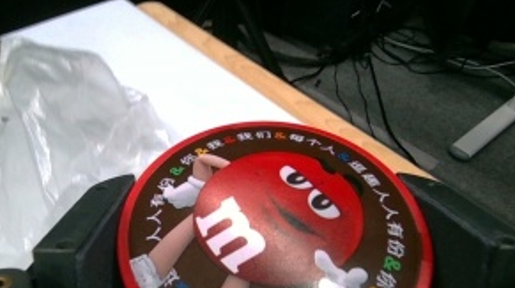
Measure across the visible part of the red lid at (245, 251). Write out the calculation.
Real span ≈ 6.1 cm
Edges: (119, 251), (430, 251)
Apparent span = 430 − 119 = 311 px
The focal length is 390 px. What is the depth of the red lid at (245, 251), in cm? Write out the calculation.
Depth = focal length × real span / apparent span = 390 × 6.1 / 311 = 7.6 cm
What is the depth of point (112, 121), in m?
0.30
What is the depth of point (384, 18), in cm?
170.4
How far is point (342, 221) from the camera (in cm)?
7.9
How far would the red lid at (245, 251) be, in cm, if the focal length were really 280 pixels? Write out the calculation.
Depth = focal length × real span / apparent span = 280 × 6.1 / 311 = 5.5 cm
